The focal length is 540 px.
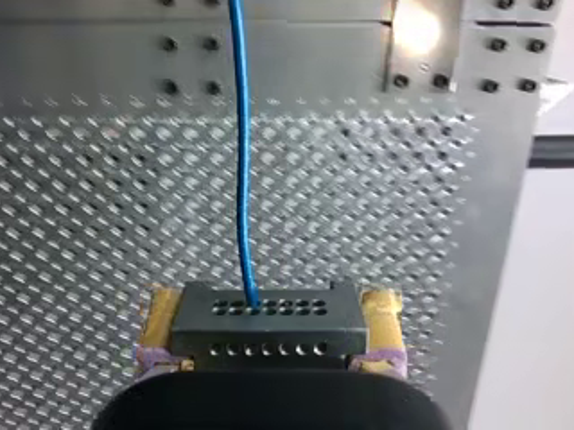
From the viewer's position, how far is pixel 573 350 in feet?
1.852

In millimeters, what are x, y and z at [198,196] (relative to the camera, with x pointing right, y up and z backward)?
(-71, 15, -430)

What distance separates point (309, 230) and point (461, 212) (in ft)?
0.423

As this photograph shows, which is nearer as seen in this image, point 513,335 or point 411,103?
point 411,103

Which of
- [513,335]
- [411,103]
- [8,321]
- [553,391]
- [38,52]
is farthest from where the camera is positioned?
[553,391]

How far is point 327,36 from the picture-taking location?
1.305 ft

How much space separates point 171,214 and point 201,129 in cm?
7.3

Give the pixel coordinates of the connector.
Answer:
(266, 326)

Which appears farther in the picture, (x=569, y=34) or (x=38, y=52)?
(x=569, y=34)

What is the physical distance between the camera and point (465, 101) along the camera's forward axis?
426mm

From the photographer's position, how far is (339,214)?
44.9 centimetres

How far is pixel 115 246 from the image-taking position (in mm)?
437

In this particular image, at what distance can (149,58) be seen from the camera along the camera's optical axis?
0.388m

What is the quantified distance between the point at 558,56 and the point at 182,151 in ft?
1.048

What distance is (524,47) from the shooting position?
41.6cm

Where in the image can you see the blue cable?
[243,162]

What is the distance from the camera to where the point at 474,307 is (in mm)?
496

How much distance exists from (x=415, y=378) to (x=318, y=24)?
13.21 inches

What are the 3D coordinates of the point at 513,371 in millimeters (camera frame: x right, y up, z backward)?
(233, -162, -563)
